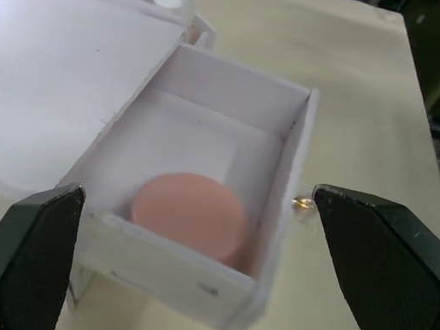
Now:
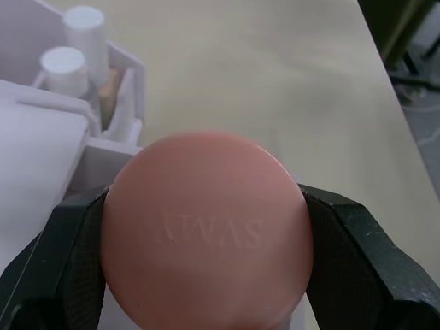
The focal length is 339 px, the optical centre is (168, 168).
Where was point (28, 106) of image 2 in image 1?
[146, 16]
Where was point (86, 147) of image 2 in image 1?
[179, 46]
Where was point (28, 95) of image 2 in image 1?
[150, 6]
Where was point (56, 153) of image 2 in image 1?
[162, 41]
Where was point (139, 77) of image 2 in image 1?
[211, 38]
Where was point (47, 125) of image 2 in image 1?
[157, 27]
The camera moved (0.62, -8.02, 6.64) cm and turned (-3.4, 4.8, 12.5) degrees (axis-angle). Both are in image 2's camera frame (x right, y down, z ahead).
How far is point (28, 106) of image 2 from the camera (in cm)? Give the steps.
In image 1: (146, 16)
Lens distortion: small
With the camera's turn undone = (146, 16) rotated by (3.4, -4.8, -12.5) degrees = (80, 1)
Shift in y = 1 - 106 = -105 px
Pixels from centre = 1 - 168 = -167 px
Depth = (focal length · move down - pixels from centre · move ahead) / shift = (339 · (-8.02) - (-167) · 6.64) / (-105) = (-2718.78 - (-1108.88)) / (-105) = -1609.9 / (-105) = 15.3 cm
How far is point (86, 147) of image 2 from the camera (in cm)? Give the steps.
In image 1: (179, 46)
Lens distortion: small
With the camera's turn undone = (179, 46) rotated by (3.4, -4.8, -12.5) degrees = (121, 26)
Shift in y = 26 - 147 = -121 px
Pixels from centre = 26 - 168 = -142 px
Depth = (focal length · move down - pixels from centre · move ahead) / shift = (339 · (-8.02) - (-142) · 6.64) / (-121) = (-2718.78 - (-942.88)) / (-121) = -1775.9 / (-121) = 14.7 cm
